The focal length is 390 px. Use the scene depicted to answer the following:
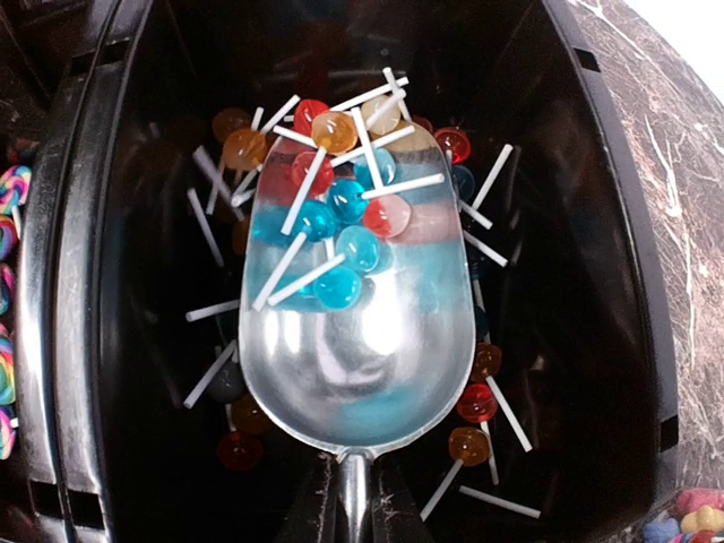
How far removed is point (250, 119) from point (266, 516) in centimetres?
13.6

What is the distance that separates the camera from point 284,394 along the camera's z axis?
0.089 meters

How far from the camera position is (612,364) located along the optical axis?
6.9cm

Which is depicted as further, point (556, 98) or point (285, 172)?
point (285, 172)

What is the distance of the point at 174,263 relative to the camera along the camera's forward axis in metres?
0.093

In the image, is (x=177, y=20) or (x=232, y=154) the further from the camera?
(x=232, y=154)

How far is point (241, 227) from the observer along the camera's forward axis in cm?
12.8

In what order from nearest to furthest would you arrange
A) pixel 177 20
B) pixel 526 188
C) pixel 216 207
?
1. pixel 177 20
2. pixel 526 188
3. pixel 216 207

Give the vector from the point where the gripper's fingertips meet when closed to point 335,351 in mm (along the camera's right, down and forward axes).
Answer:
(-5, -31, 9)

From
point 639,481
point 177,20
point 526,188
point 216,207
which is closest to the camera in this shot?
point 639,481

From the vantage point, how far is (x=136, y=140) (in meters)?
0.069

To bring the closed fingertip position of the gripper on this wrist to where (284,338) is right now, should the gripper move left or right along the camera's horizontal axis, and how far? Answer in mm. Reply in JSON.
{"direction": "left", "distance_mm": 18}

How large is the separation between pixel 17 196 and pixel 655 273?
0.221 m

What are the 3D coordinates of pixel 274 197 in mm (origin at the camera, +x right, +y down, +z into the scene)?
(-23, -22, 110)

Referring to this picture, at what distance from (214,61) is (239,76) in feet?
0.035

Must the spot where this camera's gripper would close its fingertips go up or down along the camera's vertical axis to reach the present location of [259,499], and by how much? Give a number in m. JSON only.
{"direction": "down", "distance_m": 0.025}

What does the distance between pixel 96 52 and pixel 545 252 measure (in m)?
0.121

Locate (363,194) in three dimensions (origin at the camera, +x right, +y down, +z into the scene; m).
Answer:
(0.004, -0.024, 0.119)

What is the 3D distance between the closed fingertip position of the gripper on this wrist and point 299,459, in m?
0.032

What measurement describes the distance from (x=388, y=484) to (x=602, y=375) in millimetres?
53

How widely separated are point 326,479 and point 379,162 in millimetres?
92

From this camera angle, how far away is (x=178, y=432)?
8.4cm

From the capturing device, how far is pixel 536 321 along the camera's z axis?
0.101 metres

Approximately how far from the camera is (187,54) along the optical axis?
9.2cm

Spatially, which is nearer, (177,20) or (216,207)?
(177,20)

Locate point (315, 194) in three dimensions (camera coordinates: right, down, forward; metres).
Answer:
(-0.011, -0.024, 0.116)

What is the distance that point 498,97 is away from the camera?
0.363 ft
